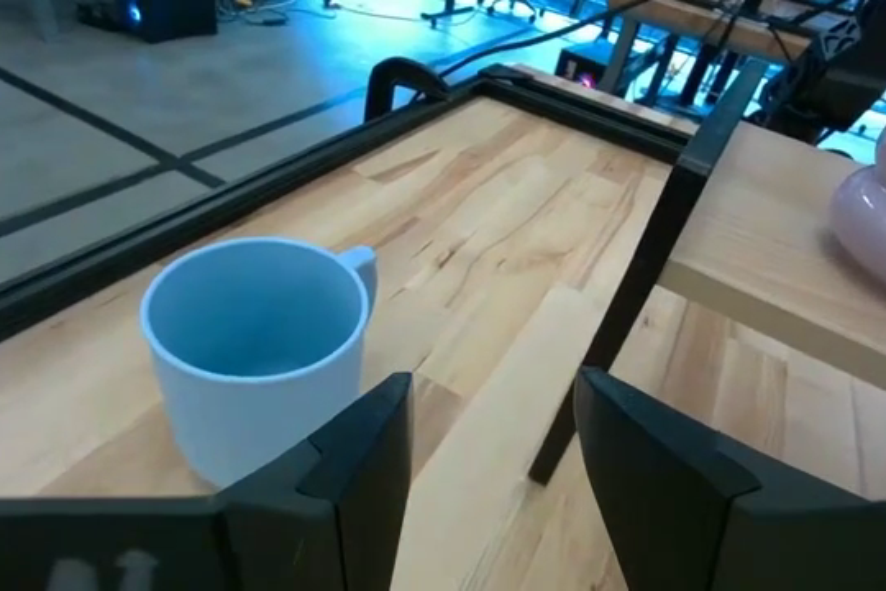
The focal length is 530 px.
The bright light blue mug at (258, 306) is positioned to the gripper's left.
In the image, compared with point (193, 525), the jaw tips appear higher.
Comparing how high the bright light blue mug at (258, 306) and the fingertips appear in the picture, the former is higher.
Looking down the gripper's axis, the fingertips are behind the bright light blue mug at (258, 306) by 15 centimetres.
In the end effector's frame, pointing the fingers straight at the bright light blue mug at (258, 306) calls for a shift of 10 centimetres to the left and 4 centimetres down.
